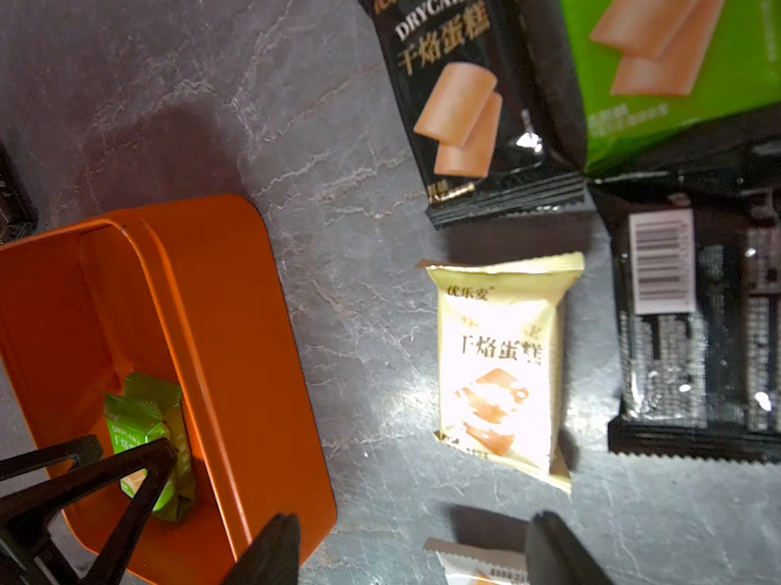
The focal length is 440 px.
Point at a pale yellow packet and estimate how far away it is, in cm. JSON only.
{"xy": [502, 369], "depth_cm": 15.4}
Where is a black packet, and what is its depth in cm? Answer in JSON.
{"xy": [474, 89], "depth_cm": 13.3}
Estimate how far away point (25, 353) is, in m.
0.274
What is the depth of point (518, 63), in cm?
12.6
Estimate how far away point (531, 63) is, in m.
0.127
